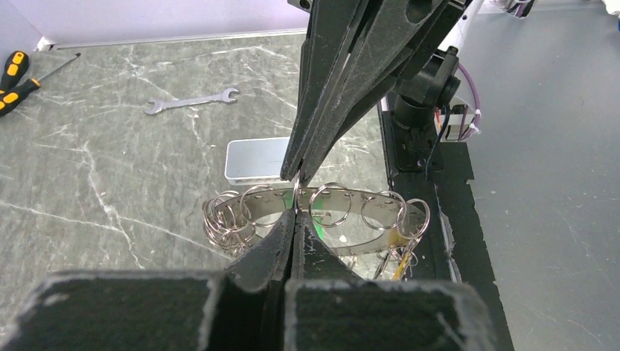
**Pixel (473, 122) further away than pixel (110, 71)? Return a boolean.**
false

**Find the depth of pixel (216, 125).**
approximately 55.8 cm

**Tell me the distance from the camera to pixel (286, 248).**
approximately 9.7 cm

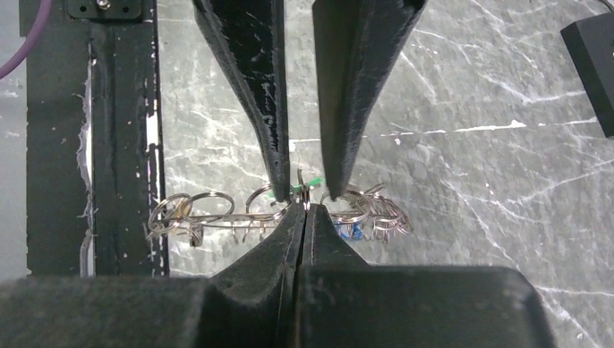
**Pixel (395, 184) further away than pixel (89, 256)? Return a boolean.**
true

**Find the depth of pixel (502, 302).**
approximately 3.2 cm

**Tell me the distance from the camera to pixel (515, 209).**
approximately 45.5 cm

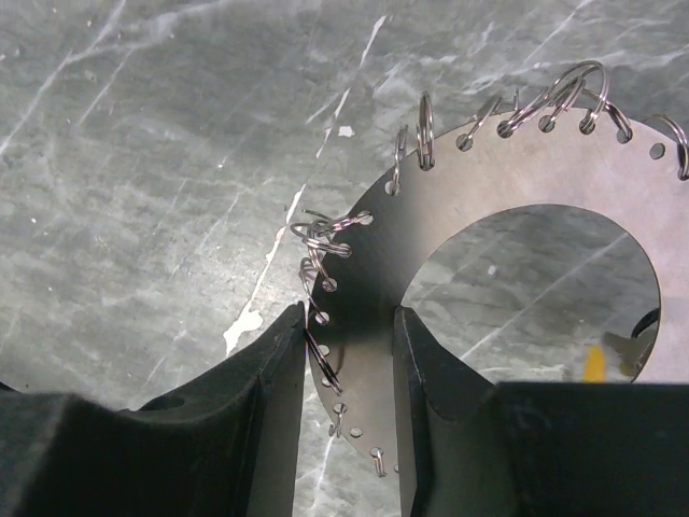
**Pixel (351, 141) further away than pixel (305, 317)? Return a boolean.**
true

**Find the depth of pixel (373, 179).**
approximately 26.0 cm

**Tell me the distance from the camera to pixel (474, 377).**
approximately 8.2 cm

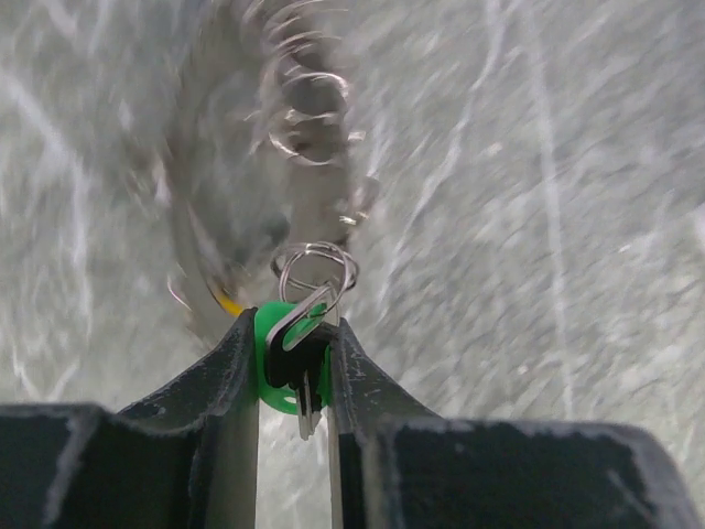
**Pixel (145, 76) further away than pixel (387, 401)? Return a boolean.**
true

**Find the depth of pixel (170, 79).**
approximately 22.4 cm

**Tell me the distance from the camera to pixel (133, 155).**
approximately 22.2 cm

